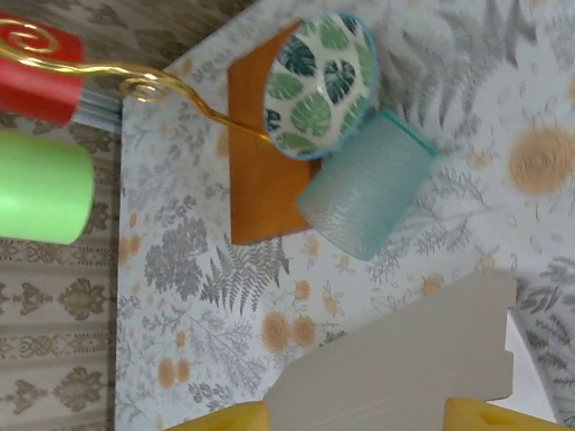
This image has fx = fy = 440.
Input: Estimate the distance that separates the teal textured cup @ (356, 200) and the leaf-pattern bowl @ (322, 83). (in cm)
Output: Close to 15.8 centimetres.
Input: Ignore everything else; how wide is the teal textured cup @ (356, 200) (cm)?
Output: It's about 9.8 centimetres across.
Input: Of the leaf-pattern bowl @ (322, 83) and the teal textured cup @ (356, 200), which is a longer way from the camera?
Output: The leaf-pattern bowl, by depth.
